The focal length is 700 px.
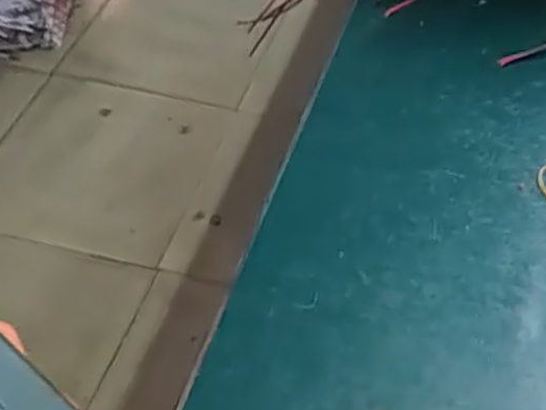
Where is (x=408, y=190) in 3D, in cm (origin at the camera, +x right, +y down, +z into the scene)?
(7.4, -0.8, 37.2)

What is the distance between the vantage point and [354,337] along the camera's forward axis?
12.46 inches

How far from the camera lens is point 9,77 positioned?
5.115ft

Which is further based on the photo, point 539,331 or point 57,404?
point 539,331

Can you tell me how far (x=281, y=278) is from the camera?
1.116 feet

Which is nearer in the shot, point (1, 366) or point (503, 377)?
point (1, 366)

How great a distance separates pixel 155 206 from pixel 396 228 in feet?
3.385

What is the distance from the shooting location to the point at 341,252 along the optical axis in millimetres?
344

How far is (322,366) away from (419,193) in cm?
11.4

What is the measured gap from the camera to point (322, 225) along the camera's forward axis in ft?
1.192

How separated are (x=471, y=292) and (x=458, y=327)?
2.0cm

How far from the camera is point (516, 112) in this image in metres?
0.395

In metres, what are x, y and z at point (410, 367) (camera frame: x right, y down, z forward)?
(0.061, 0.073, 0.304)

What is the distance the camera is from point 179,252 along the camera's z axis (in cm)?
128.4

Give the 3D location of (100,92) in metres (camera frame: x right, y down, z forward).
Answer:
(-0.339, -0.223, 1.502)

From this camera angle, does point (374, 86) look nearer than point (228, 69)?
Yes

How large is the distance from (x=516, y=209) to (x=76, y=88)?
1282 millimetres

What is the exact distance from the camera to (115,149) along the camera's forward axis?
146.8 cm

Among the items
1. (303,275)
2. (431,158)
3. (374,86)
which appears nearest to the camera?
(303,275)

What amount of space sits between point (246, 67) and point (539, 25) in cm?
157.7

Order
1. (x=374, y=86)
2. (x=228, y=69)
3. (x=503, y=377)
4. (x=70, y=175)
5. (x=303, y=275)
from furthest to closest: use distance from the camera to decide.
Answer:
(x=228, y=69) > (x=70, y=175) > (x=374, y=86) > (x=303, y=275) > (x=503, y=377)

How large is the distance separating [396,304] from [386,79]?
0.161 metres

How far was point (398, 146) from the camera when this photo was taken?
1.286ft
